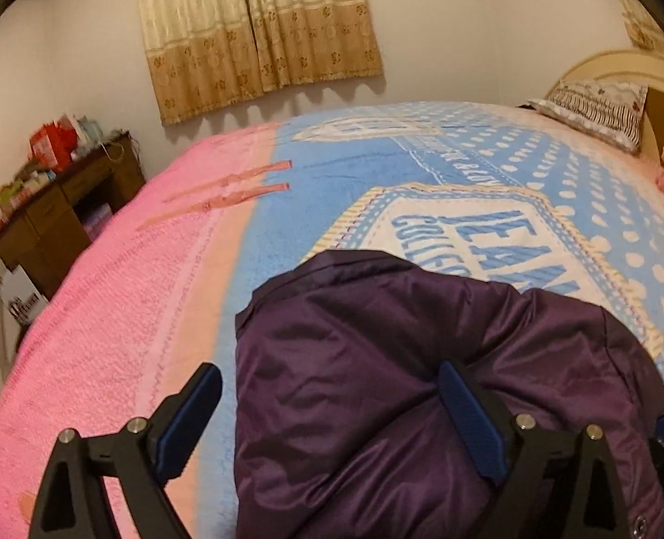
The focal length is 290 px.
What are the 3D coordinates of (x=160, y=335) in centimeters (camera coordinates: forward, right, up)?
(22.5, -16.1, -6.0)

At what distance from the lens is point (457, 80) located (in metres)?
1.491

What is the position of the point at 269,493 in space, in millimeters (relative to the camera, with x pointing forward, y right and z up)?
(83, -24, -87)

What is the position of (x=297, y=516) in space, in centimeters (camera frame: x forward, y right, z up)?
(7.5, -1.2, -9.2)

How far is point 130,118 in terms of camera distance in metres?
1.415

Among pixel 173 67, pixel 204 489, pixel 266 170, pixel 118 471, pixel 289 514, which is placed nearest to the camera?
pixel 118 471

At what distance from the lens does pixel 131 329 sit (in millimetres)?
233

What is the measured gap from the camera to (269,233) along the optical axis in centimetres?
33.0

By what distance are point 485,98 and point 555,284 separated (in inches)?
81.48

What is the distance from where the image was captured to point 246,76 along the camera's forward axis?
1382mm

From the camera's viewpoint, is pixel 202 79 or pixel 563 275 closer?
pixel 563 275

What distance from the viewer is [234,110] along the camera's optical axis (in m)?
1.577

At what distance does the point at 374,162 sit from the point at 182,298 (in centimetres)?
36.5

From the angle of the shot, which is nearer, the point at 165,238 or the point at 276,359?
the point at 276,359

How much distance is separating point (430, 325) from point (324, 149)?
51.9cm

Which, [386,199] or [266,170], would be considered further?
[266,170]

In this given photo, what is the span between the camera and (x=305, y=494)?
0.081 metres

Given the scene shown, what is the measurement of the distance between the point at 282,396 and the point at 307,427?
0.018m

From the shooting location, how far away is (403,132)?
1.981 ft

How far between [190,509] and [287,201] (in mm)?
371

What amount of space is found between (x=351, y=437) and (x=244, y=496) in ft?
0.177

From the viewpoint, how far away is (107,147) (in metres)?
1.252

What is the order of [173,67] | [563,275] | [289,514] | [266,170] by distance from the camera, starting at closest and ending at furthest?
[289,514] < [563,275] < [266,170] < [173,67]
